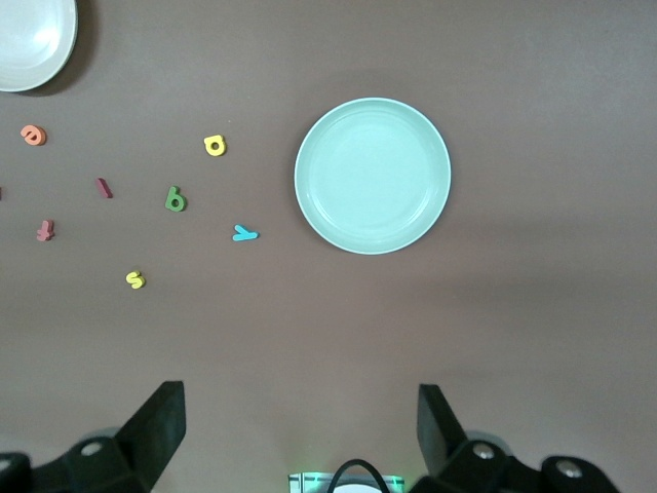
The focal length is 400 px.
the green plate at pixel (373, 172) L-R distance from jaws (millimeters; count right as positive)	70
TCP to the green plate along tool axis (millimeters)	377
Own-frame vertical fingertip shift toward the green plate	up
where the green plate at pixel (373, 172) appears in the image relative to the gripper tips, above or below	above
